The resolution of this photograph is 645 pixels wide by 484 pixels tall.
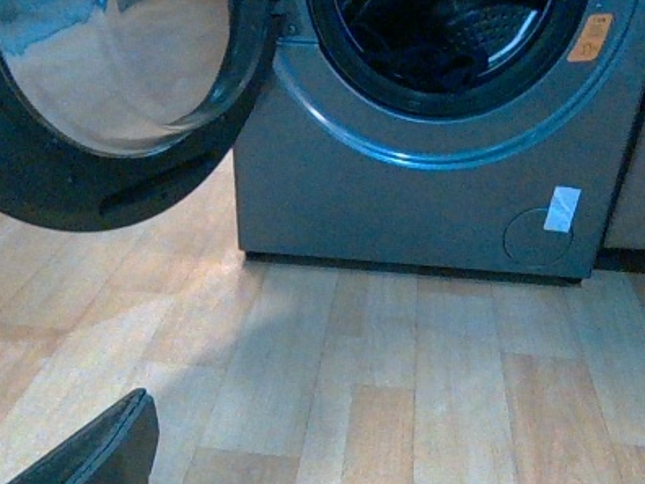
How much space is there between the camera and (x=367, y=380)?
2.973 ft

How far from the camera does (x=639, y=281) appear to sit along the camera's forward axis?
1142 mm

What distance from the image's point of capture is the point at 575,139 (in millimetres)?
969

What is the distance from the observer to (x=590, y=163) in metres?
0.987

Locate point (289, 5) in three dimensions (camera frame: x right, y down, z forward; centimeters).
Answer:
(-4.4, -32.0, 91.3)

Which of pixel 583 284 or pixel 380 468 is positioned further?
pixel 583 284

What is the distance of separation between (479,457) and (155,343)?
0.493 meters

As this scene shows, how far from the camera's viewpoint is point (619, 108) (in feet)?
3.077

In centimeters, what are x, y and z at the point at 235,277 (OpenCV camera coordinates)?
(-14.7, 6.2, 111.6)

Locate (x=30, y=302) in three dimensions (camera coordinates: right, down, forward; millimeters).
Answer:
(-461, 96, 1042)

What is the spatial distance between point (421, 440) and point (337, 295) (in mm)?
331

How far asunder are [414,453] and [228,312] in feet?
1.276

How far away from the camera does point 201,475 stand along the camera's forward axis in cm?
75.3

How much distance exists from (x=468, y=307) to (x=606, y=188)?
0.286 meters

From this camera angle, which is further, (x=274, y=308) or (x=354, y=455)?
(x=274, y=308)

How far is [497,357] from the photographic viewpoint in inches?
37.50

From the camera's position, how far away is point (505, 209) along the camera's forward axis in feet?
3.428

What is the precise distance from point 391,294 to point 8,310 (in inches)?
23.89

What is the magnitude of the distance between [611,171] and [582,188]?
49mm

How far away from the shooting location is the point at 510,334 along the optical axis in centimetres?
99.9
